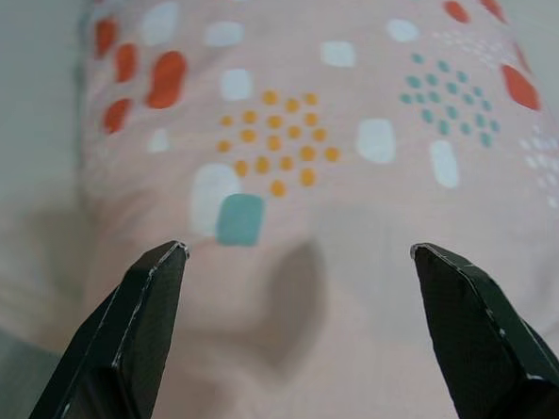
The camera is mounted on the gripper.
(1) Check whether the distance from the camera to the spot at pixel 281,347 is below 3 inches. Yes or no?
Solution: no
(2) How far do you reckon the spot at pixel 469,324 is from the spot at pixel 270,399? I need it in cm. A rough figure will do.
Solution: around 10 centimeters
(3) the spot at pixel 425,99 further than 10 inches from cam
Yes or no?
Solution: no
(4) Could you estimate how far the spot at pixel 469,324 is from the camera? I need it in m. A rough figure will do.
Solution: around 0.08 meters
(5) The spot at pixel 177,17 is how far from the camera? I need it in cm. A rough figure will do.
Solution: around 21 centimeters
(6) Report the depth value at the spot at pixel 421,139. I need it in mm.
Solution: around 187 millimeters
